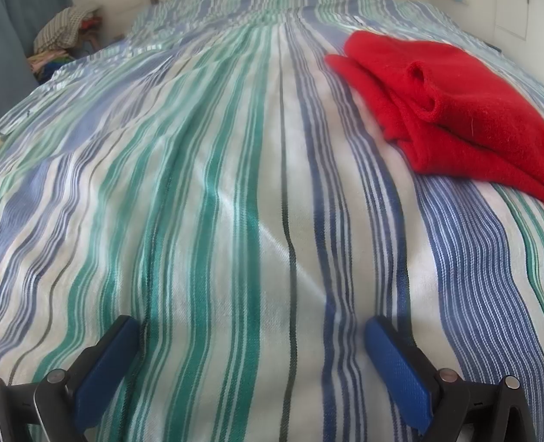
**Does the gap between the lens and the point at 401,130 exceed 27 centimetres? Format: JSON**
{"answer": false}

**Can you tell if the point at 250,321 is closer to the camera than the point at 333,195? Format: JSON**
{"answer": true}

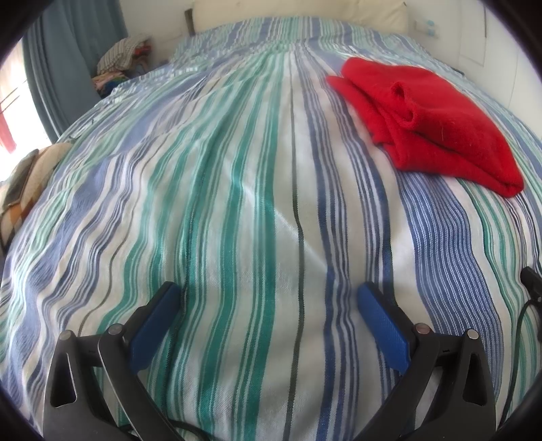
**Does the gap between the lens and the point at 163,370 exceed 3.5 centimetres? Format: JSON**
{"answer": true}

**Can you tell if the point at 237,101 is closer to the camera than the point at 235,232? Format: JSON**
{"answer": false}

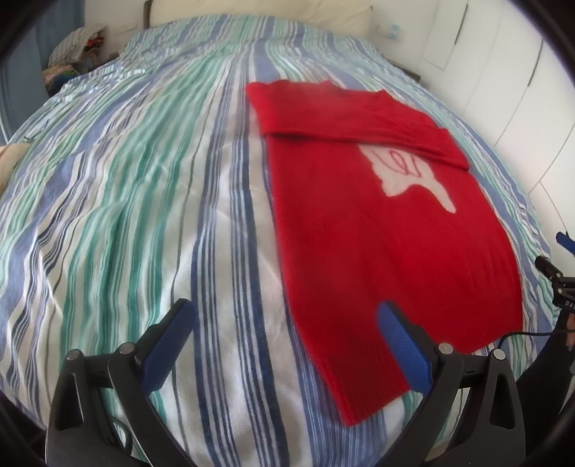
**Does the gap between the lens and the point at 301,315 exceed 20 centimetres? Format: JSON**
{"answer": false}

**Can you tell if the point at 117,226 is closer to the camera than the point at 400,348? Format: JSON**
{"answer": false}

